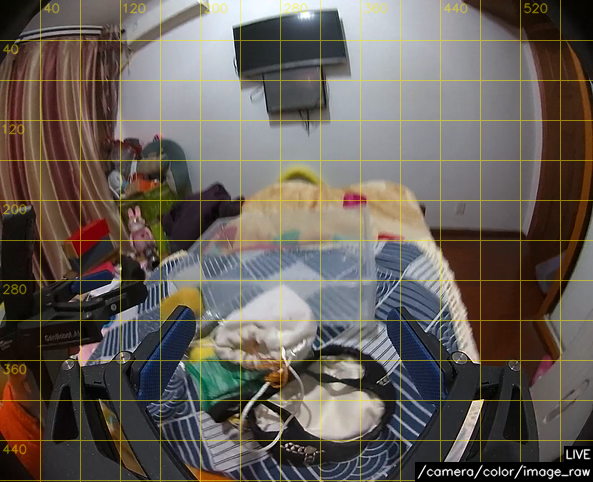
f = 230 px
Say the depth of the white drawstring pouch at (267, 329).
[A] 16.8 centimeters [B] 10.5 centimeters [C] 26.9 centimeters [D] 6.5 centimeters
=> [A]
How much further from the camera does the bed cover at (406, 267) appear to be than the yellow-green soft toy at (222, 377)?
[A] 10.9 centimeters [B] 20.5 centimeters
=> [A]
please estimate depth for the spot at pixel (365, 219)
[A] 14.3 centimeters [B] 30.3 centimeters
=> [B]
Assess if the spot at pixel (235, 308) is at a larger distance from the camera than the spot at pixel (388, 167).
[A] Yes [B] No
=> [B]
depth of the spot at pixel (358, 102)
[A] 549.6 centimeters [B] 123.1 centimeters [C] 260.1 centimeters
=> [B]
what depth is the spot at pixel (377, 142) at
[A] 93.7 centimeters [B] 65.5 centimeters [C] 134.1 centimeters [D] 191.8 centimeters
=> [C]
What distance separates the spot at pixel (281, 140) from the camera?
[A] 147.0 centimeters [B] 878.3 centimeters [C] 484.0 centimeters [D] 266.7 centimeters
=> [A]
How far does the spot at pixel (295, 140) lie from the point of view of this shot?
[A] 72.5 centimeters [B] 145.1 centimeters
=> [B]
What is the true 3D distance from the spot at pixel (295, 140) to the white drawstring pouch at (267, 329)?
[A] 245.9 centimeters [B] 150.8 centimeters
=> [B]
